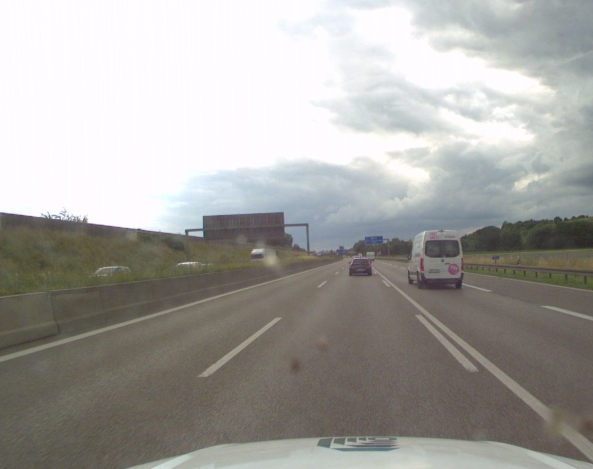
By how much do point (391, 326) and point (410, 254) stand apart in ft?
48.8

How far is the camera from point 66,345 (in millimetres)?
9345

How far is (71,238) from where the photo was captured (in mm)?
66118

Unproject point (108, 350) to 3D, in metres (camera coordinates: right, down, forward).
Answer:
(-3.11, 1.94, 8.56)

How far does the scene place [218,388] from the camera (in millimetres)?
5760

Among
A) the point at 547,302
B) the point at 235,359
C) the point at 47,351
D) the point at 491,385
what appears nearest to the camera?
the point at 491,385

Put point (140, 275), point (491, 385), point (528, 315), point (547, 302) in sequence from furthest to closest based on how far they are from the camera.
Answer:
1. point (140, 275)
2. point (547, 302)
3. point (528, 315)
4. point (491, 385)

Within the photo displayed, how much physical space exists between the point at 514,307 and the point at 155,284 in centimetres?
1100

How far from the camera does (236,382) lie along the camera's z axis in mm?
6047

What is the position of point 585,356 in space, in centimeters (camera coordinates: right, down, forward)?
(419, 174, 654)

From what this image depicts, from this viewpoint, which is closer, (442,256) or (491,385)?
(491,385)

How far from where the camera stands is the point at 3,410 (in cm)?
536

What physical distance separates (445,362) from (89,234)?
74.1 meters

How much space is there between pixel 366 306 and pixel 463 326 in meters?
4.87

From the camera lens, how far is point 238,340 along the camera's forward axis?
9095 millimetres

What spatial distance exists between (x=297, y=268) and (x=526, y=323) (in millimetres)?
40307

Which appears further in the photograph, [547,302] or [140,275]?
[140,275]

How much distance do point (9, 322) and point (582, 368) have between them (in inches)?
379

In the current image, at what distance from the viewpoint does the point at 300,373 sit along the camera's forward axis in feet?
20.6

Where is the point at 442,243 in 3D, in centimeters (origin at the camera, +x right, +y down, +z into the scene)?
(627, 37, 2010)

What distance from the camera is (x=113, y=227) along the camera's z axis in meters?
80.6

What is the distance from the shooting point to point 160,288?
1626 cm

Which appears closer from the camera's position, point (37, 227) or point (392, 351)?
point (392, 351)
